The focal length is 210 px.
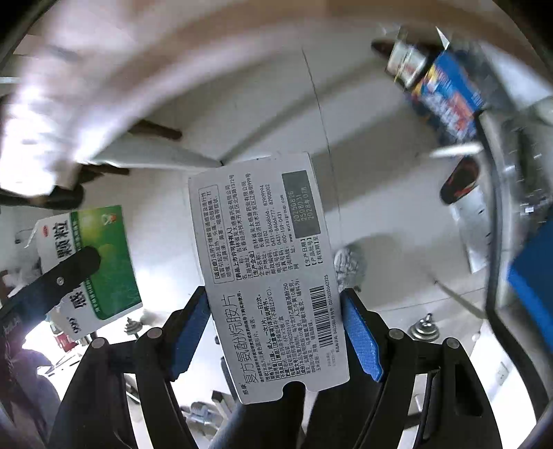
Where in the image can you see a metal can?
(408, 62)

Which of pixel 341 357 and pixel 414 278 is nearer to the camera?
pixel 341 357

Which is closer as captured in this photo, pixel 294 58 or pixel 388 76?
pixel 388 76

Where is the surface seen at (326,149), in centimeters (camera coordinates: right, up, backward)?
(16.4, 29.5, -66.2)

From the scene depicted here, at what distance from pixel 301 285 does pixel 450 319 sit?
975 mm

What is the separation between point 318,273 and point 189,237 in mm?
831

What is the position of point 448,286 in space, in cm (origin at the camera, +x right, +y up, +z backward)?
(68.9, -19.9, -63.5)

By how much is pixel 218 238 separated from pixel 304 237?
1.90 inches

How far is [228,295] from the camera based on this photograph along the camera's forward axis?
0.114 metres

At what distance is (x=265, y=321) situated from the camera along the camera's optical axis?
115 mm

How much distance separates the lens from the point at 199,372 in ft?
3.375

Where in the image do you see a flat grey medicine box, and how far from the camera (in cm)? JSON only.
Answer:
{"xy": [263, 276], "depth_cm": 11.6}

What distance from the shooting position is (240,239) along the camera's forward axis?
0.116m

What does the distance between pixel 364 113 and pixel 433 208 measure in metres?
0.414

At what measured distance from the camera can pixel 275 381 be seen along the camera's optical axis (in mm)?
115

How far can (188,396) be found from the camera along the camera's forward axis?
1147mm

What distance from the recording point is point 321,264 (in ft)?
0.389

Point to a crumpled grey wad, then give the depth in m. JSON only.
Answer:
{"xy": [351, 266], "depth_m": 0.659}

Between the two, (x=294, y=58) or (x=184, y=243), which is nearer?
(x=294, y=58)

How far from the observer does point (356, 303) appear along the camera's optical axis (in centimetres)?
10.4
